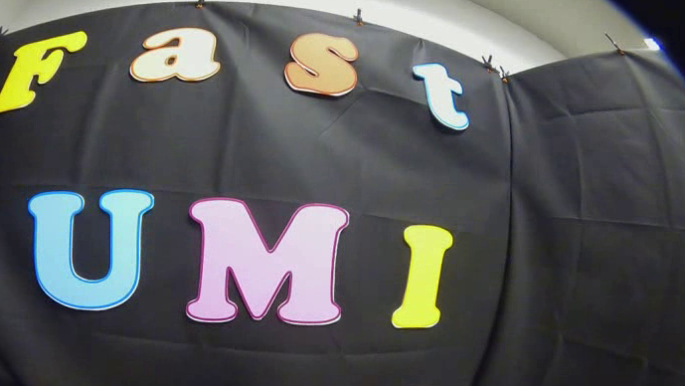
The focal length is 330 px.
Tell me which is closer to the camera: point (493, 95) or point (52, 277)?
point (52, 277)

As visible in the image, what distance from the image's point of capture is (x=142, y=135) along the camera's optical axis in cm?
65.5

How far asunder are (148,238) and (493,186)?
3.159 ft

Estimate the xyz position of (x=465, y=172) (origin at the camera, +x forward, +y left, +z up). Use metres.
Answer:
(0.922, -0.364, 0.085)

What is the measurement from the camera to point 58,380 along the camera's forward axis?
0.430m

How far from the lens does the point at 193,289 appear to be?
0.614 meters

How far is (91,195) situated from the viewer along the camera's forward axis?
585 millimetres

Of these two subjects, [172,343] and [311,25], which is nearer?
[172,343]

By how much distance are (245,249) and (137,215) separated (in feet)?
0.849

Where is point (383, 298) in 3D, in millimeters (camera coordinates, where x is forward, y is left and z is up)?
(751, -106, -287)

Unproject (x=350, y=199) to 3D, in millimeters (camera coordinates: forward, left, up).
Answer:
(778, -19, -17)

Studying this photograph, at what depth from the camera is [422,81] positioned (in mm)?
948

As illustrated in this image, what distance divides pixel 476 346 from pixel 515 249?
0.356 m

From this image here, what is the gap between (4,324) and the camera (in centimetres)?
40.9

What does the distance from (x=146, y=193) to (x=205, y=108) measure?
0.270 m

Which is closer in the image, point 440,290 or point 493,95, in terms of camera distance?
point 440,290

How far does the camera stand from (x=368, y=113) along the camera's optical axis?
33.68 inches

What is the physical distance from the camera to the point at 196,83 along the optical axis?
726 millimetres

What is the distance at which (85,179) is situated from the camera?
588mm

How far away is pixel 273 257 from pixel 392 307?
32.9 cm

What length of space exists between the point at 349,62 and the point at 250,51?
0.895ft
